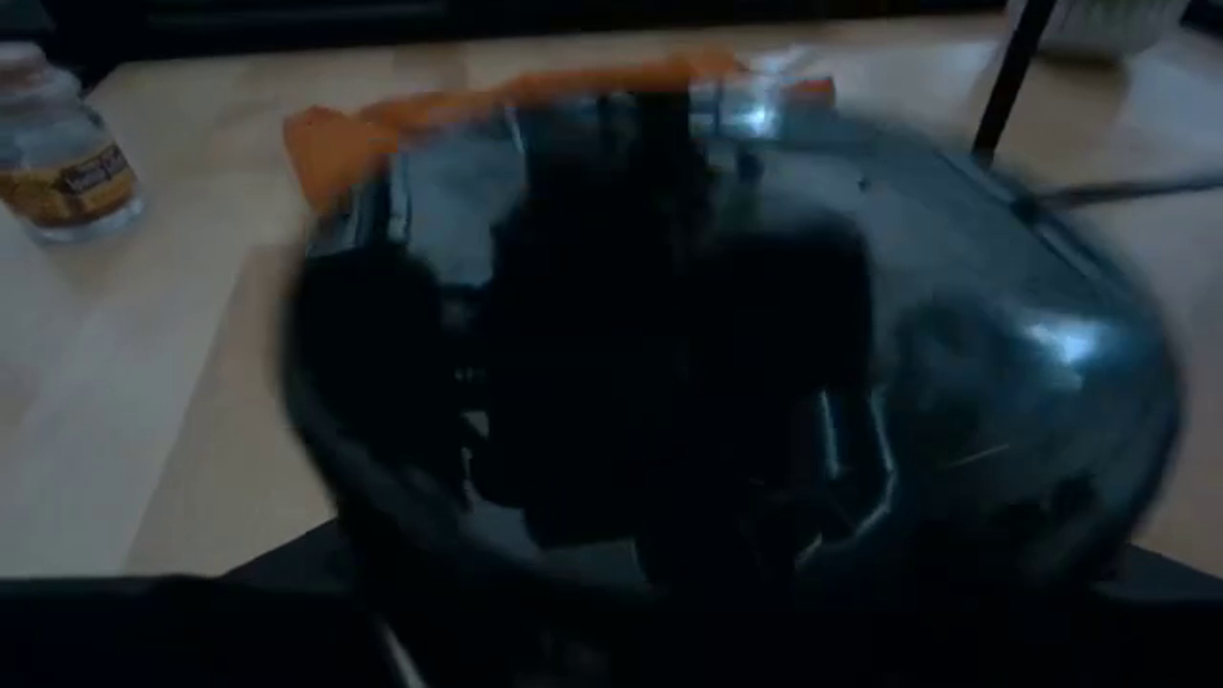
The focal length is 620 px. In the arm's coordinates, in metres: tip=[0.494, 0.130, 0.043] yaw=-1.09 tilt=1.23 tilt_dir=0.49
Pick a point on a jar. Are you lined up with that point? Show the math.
Jar: pixel (69, 190)
Spot straight below the gripper: (670, 575)
Error right in the image ~ -0.209 m
Error up in the image ~ 0.135 m
Image right, in the arm's axes = (cos(yaw), sin(yaw)) = (cos(-1.09), sin(-1.09)) = (0.462, -0.887)
Image up, in the arm's axes = (-sin(yaw), cos(yaw)) = (0.887, 0.462)
Move = error right * image right + error up * image up = -0.209 * (0.462, -0.887) + 0.135 * (0.887, 0.462) = (0.023, 0.248) m
Target = tip + move = (0.494, 0.130) + (0.023, 0.248) = (0.517, 0.378) m
Length of the move = sqrt(0.023**2 + 0.248**2) = 0.249 m
Lined up (within 0.02 m)? 0.249 >= 0.02, so no
